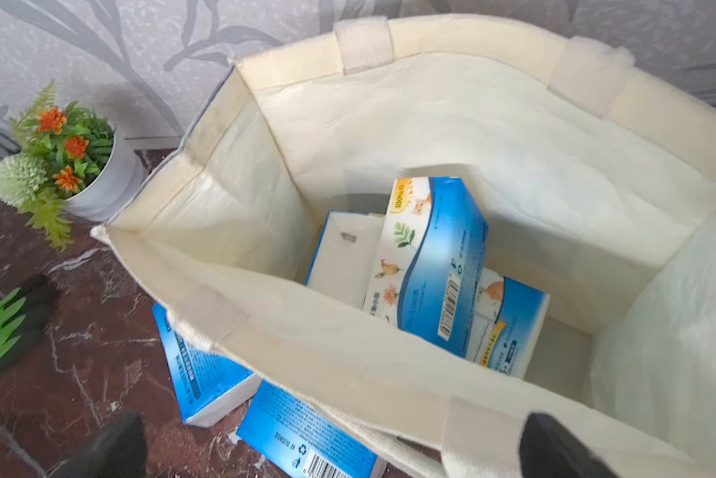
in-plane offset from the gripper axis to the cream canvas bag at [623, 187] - right: 18.6 cm, down: 3.5 cm
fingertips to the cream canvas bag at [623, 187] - 26.3 cm
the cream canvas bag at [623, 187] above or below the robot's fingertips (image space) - above
